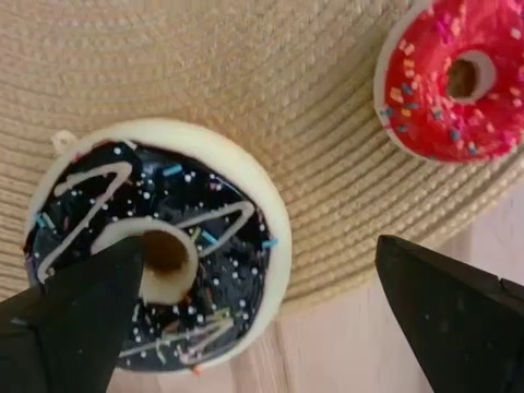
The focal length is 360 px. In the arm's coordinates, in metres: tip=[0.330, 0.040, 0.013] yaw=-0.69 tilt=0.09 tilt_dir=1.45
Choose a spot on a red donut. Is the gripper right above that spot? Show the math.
Red donut: at (500, 34)
Going straight down, the gripper lands at: (269, 255)
Offset right in the image ~ 0.059 m
Offset up in the image ~ 0.063 m
Image right, in the arm's axes = (cos(yaw), sin(yaw)) = (cos(-0.69), sin(-0.69)) = (0.771, -0.637)
Image up, in the arm's axes = (-sin(yaw), cos(yaw)) = (0.637, 0.771)
Move = offset right * image right + offset up * image up = 0.059 * (0.771, -0.637) + 0.063 * (0.637, 0.771) = (0.086, 0.011) m
Target = tip + move = (0.330, 0.040) + (0.086, 0.011) = (0.416, 0.051) m
Length of the move = sqrt(0.086**2 + 0.011**2) = 0.087 m
Lined up (within 0.02 m)? 0.087 >= 0.02, so no
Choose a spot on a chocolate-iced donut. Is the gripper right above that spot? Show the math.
Chocolate-iced donut: at (153, 180)
Going straight down, the gripper lands at: (269, 255)
Offset right in the image ~ -0.032 m
Offset up in the image ~ 0.026 m
Image right, in the arm's axes = (cos(yaw), sin(yaw)) = (cos(-0.69), sin(-0.69)) = (0.771, -0.637)
Image up, in the arm's axes = (-sin(yaw), cos(yaw)) = (0.637, 0.771)
Move = offset right * image right + offset up * image up = -0.032 * (0.771, -0.637) + 0.026 * (0.637, 0.771) = (-0.008, 0.040) m
Target = tip + move = (0.330, 0.040) + (-0.008, 0.040) = (0.322, 0.080) m
Length of the move = sqrt((-0.008)**2 + 0.040**2) = 0.041 m
Lined up (within 0.02 m)? 0.041 >= 0.02, so no
